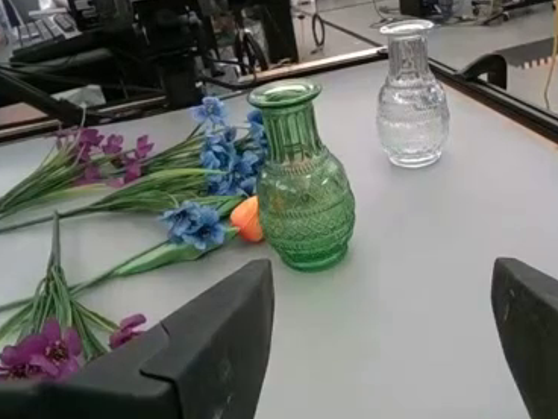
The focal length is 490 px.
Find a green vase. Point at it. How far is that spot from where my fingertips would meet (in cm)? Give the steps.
Where the fingertips would meet: pixel (388, 280), depth: about 10.9 cm
Green vase: pixel (307, 202), depth: about 33.8 cm
Ahead = object depth - fingertip depth = 33.8 - 10.9 = 22.9 cm
Right of the fingertips: about -3.4 cm
Down from the fingertips: about -1.4 cm
Total distance = sqrt(ahead^2 + right^2 + down^2) = sqrt(22.9^2 + (-3.4)^2 + (-1.4)^2) = 23.2 cm
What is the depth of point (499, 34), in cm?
437.6
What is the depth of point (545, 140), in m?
0.507
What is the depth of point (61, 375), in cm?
25.4
